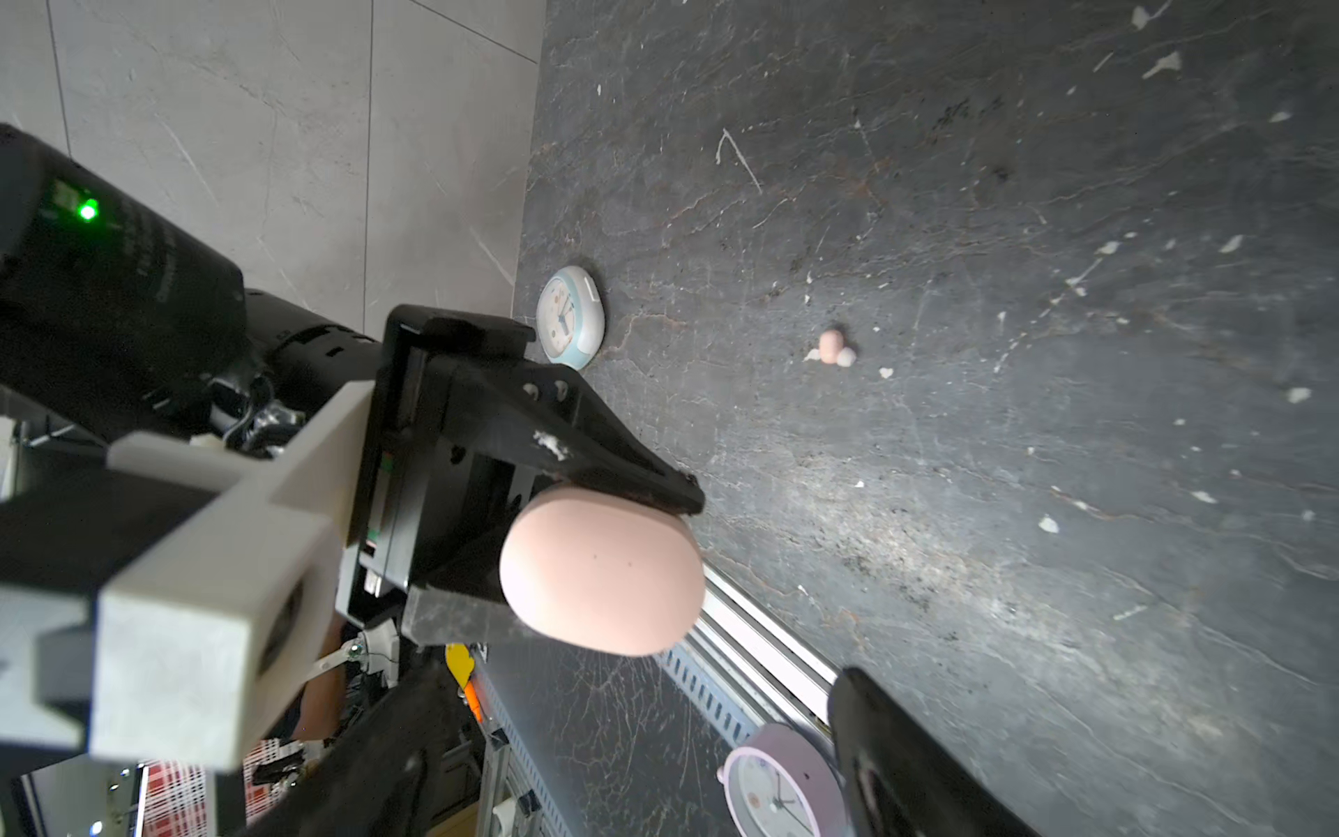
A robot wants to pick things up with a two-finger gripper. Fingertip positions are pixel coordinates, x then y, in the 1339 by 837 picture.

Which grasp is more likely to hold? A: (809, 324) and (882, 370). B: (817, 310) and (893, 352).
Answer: A

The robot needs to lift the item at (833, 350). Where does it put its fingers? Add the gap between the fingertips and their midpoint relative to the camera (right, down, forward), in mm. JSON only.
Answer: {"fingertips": [[832, 372], [846, 324]], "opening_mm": 31, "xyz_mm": [136, -46, 321]}

